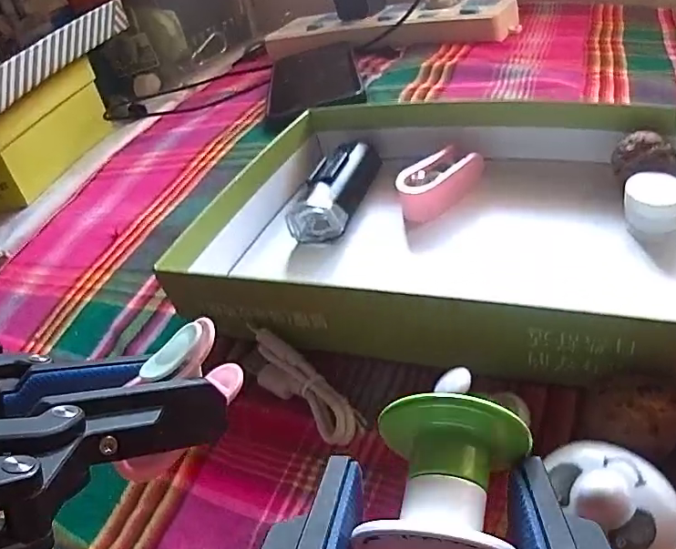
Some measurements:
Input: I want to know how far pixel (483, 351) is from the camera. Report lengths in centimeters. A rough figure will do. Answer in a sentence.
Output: The estimated depth of pixel (483, 351) from the camera is 17cm.
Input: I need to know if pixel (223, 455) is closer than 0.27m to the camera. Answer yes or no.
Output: Yes.
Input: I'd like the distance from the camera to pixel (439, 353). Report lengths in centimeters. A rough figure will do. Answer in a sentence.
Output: The camera sees pixel (439, 353) at a depth of 18cm.
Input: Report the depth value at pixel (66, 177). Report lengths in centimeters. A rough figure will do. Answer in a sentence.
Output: In this image, the depth of pixel (66, 177) is roughly 49cm.
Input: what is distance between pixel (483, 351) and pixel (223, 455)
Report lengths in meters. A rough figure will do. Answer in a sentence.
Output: The 3D distance between pixel (483, 351) and pixel (223, 455) comes to 0.10m.
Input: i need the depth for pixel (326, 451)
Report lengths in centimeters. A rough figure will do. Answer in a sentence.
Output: In camera coordinates, pixel (326, 451) has a depth of 18cm.
